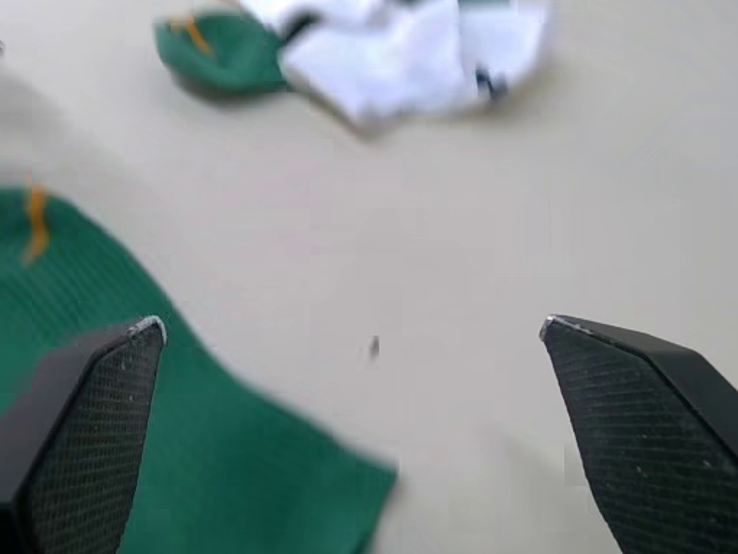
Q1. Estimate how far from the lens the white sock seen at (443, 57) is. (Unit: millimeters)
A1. 279 mm

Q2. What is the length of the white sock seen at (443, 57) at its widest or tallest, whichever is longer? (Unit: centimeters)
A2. 12.5 cm

